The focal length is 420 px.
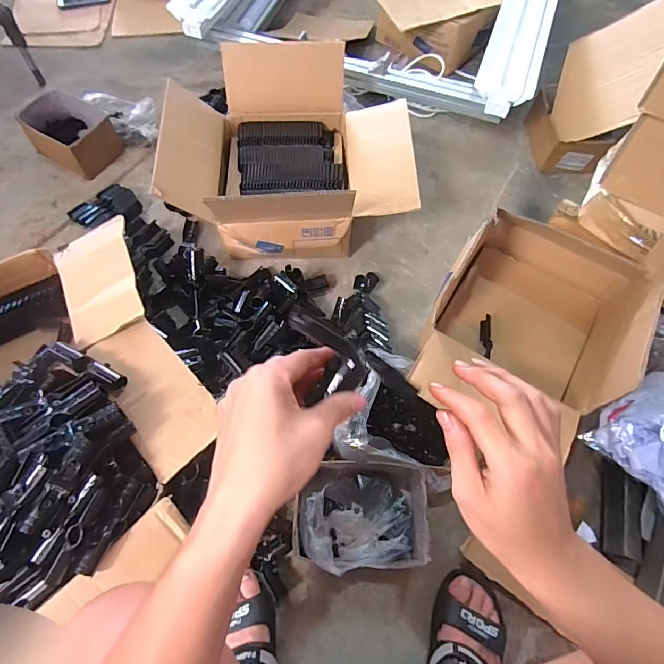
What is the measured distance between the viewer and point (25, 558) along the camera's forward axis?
1.803 feet

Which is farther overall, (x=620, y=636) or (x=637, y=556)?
(x=637, y=556)

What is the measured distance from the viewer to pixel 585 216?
798 mm

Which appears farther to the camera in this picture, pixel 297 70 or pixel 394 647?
pixel 297 70

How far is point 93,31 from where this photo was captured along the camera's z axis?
4.094ft

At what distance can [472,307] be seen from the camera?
2.796 feet

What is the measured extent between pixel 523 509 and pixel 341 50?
3.035 ft

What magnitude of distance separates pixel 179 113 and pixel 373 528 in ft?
2.84

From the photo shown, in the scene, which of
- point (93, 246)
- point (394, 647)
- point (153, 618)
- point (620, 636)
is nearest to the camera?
point (153, 618)

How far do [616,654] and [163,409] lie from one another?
1.966 ft

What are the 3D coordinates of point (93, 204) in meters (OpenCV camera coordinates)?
(-0.560, -0.299, 0.977)

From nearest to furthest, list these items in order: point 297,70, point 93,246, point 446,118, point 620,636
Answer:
point 620,636
point 93,246
point 297,70
point 446,118

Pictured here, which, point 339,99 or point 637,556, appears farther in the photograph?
point 339,99

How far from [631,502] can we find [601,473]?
0.07 m

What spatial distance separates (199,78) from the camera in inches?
47.29

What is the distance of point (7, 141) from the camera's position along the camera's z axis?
3.455 feet

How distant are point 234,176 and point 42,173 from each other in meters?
0.50

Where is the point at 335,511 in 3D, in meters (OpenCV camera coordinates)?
(0.005, 0.312, 0.738)

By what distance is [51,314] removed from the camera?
0.86 metres

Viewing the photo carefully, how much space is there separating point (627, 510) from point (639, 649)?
0.55 metres

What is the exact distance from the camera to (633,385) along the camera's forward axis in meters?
0.60

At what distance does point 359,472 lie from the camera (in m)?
0.73

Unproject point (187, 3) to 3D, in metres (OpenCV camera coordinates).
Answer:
(-0.346, -0.786, 1.002)
